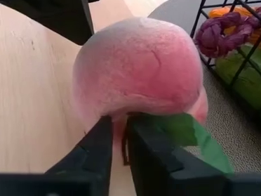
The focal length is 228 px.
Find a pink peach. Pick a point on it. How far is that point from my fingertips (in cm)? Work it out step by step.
Where the fingertips would meet: pixel (121, 130), depth ≈ 10.9 cm
Pink peach: pixel (137, 70), depth ≈ 8.8 cm
Ahead = object depth − fingertip depth = 8.8 − 10.9 = -2.1 cm
Right of the fingertips ≈ 0.4 cm
Down from the fingertips ≈ -2.7 cm
Distance = √(ahead² + right² + down²) = √((-2.1)² + 0.4² + (-2.7)²) = 3.4 cm
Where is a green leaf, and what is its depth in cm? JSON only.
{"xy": [190, 140], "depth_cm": 8.8}
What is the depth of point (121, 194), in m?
0.128
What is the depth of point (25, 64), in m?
0.179
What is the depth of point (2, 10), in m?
0.219
